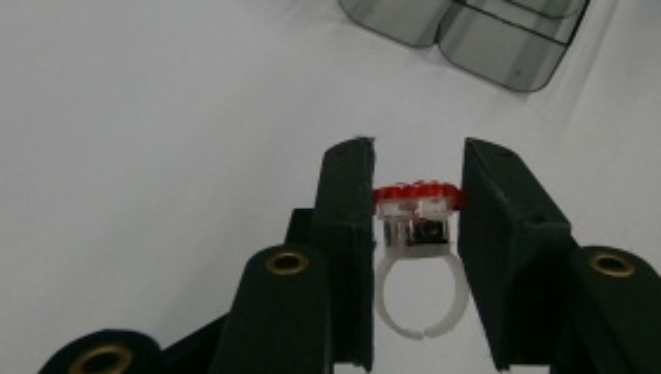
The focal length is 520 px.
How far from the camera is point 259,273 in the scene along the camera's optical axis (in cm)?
7.1

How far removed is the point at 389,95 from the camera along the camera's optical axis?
0.26 m

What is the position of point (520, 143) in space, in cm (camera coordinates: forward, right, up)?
(25.1, 9.5, 2.2)

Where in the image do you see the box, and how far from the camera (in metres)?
(486,53), 0.248 metres

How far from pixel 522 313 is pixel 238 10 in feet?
0.85

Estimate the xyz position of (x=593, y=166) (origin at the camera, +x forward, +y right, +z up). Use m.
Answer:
(0.244, 0.130, 0.010)

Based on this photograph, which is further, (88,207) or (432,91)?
(432,91)

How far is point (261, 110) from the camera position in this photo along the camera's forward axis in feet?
0.86

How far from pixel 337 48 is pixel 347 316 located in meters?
0.22

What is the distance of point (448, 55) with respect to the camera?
0.26m

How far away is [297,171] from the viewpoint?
9.76 inches

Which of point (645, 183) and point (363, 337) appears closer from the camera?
point (363, 337)

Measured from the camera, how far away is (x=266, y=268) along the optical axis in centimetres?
7.2

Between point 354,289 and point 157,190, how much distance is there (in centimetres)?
18.7

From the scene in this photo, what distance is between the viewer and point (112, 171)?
0.25 m

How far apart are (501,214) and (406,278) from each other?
0.490 feet

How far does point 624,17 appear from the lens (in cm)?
28.2

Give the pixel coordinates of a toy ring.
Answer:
(413, 226)

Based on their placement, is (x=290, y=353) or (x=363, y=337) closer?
(x=290, y=353)
